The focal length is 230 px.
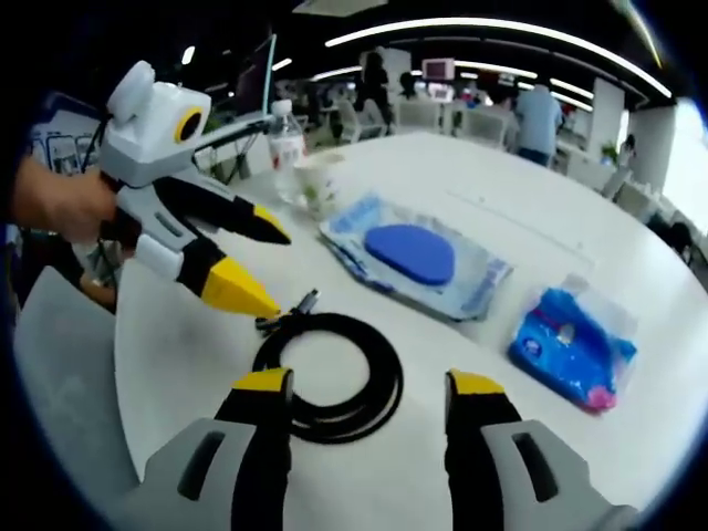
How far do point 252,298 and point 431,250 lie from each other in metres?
0.188

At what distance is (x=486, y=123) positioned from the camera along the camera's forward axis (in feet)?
6.047

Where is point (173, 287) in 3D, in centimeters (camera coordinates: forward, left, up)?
(23.6, 25.5, -2.4)

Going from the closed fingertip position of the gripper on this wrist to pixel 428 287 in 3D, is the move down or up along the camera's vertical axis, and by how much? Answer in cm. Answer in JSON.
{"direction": "up", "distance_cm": 3.8}

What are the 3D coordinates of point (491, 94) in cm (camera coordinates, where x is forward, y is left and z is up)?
(205.4, -165.5, 225.6)

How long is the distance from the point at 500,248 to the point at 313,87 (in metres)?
5.406

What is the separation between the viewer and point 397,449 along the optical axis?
116 millimetres

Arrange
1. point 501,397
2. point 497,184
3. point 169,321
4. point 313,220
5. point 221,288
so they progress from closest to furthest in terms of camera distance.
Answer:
point 501,397, point 221,288, point 169,321, point 313,220, point 497,184

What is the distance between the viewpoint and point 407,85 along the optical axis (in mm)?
2006

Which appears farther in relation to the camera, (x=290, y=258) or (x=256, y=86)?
(x=256, y=86)

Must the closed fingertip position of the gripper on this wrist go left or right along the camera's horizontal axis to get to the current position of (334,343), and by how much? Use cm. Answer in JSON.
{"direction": "left", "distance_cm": 3.5}

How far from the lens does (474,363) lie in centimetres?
15.8

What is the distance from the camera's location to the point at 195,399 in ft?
0.441

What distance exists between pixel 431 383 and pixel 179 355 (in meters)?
0.229

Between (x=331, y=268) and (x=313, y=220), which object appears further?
(x=313, y=220)

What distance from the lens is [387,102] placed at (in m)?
2.267

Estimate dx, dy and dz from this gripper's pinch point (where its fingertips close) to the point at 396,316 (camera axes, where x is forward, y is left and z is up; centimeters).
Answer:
(7.0, -1.7, 1.4)

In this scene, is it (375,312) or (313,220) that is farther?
(313,220)

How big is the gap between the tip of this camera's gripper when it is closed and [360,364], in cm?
4.4

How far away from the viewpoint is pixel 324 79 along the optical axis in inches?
151.06

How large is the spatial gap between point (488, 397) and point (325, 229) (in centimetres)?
24.9

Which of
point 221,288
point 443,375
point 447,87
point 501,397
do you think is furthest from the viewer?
point 447,87

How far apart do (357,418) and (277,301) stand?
13.6 cm

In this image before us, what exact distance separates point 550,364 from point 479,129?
8.627 ft

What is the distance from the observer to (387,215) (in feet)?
1.000

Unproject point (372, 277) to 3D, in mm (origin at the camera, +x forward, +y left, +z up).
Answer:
(224, -8, -8)

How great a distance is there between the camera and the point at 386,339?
17.5 cm
